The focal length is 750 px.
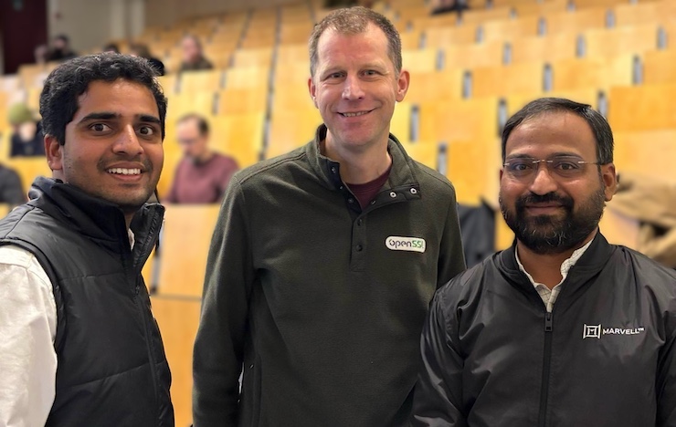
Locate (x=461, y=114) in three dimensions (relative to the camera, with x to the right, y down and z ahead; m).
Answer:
(0.41, -0.33, 2.53)

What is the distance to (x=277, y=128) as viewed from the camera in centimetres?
284

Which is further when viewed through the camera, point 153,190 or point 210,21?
point 210,21

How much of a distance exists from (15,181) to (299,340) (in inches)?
86.9

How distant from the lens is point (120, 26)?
727 centimetres

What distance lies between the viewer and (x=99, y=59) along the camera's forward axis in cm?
83

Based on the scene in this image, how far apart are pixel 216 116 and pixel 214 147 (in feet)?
0.83

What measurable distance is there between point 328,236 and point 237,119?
2071 mm

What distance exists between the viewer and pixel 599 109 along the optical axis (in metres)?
2.36

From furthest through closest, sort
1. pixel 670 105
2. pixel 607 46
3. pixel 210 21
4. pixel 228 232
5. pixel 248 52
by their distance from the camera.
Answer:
pixel 210 21 > pixel 248 52 > pixel 607 46 > pixel 670 105 > pixel 228 232

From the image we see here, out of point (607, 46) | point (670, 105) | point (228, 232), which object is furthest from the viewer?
point (607, 46)

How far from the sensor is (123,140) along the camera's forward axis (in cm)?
83

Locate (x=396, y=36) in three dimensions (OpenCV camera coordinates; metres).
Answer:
(0.08, -0.24, 1.00)

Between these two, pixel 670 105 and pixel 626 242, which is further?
pixel 670 105

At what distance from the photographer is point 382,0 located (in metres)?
5.32

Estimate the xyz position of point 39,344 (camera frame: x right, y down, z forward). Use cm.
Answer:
(-27, 12, 69)

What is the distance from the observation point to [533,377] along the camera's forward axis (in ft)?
2.57

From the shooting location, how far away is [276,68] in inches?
142

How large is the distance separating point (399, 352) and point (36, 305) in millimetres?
440

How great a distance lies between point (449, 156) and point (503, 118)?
326mm

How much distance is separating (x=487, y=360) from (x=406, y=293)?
0.17 m

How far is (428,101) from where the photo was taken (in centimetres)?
278

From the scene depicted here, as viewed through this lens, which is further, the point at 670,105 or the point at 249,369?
the point at 670,105
